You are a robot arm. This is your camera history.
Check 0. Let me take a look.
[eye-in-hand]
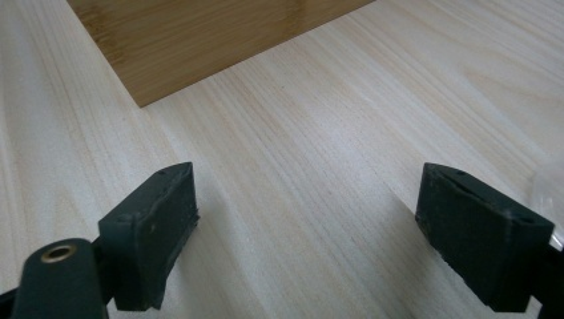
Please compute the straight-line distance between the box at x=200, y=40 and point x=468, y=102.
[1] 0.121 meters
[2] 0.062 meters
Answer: [1]
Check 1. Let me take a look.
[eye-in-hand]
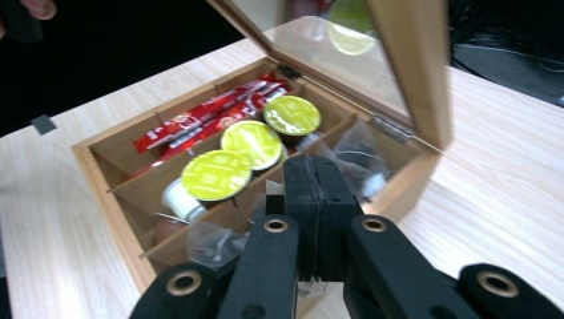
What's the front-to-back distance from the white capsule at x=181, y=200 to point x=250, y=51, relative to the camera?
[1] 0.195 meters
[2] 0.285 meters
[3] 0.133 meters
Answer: [2]
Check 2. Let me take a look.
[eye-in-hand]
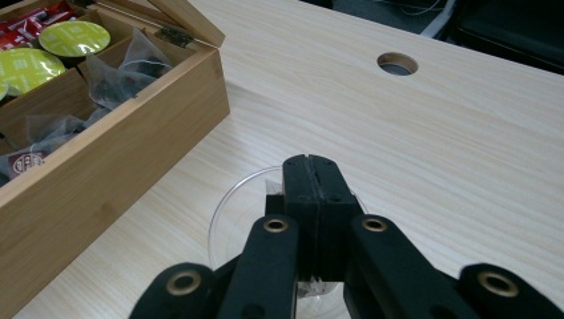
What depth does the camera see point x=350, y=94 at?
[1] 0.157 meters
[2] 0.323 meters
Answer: [2]
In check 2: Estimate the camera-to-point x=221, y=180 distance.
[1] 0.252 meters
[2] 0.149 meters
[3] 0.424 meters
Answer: [1]
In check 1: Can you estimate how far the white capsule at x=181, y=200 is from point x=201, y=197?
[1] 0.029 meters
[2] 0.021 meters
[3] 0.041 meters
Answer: [3]
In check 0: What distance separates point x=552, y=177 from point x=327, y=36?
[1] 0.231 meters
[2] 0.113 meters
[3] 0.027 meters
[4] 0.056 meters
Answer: [2]
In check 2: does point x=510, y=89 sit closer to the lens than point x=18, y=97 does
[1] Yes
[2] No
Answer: [2]
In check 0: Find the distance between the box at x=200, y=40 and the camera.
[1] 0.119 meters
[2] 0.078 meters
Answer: [1]
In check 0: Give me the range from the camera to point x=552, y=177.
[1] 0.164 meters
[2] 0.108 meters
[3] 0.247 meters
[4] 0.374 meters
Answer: [2]
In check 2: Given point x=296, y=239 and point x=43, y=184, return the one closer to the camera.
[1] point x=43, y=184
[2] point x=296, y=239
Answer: [2]
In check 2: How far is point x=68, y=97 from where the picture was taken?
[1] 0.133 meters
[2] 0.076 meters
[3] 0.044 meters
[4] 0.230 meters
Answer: [4]
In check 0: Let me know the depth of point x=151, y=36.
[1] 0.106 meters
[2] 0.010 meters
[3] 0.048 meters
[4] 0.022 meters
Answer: [1]
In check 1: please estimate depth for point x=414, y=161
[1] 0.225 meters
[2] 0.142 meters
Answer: [1]
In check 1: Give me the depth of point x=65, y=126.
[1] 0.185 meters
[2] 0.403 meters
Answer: [2]
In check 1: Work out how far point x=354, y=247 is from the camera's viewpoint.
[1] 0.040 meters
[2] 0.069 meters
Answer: [2]
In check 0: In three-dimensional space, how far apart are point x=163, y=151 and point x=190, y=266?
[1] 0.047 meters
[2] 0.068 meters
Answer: [1]
